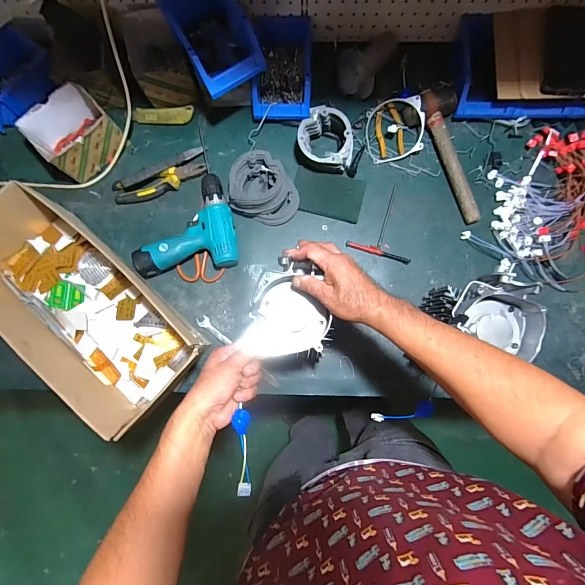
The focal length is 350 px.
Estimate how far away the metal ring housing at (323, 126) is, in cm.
67.7
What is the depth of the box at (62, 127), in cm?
68.3
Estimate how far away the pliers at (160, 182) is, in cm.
71.3
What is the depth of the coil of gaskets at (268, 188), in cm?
68.4
